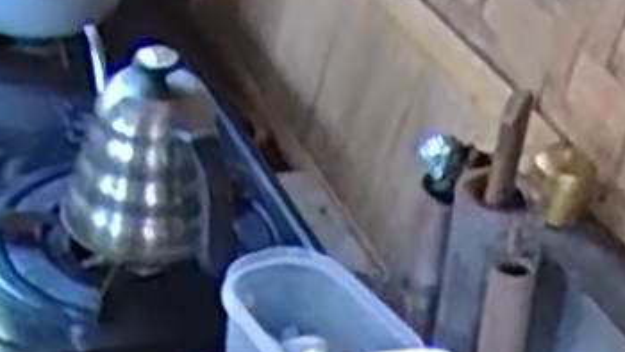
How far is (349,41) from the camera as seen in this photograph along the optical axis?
4.266ft

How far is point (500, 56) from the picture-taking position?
1.05 m

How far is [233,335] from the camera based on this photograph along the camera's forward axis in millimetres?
896

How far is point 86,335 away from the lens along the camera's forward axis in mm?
989

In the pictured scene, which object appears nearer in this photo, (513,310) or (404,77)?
(513,310)

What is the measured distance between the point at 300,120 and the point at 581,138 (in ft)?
1.67

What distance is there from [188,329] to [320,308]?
0.361 ft

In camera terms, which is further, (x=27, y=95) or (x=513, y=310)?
(x=27, y=95)

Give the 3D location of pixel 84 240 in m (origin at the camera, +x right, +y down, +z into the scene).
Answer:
(-0.189, 0.053, 1.054)

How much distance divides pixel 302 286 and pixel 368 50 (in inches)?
15.76

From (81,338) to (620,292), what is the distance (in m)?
0.41

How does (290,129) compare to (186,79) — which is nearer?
(186,79)

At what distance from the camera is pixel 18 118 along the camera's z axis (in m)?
1.34

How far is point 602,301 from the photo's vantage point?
2.789 feet

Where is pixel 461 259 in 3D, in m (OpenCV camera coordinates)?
(0.101, 0.057, 0.857)

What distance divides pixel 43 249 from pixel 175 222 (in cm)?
11.5

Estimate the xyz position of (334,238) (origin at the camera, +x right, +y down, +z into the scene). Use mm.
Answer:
(22, 62, 1266)

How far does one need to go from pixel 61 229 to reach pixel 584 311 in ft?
1.48

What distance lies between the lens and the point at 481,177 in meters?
0.84

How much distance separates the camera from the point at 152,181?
39.91 inches

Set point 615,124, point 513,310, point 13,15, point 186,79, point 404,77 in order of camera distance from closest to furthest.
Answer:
point 513,310, point 615,124, point 186,79, point 404,77, point 13,15

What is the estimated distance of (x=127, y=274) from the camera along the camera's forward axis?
1.06m

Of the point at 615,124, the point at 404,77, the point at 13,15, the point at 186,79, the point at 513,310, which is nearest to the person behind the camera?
the point at 513,310
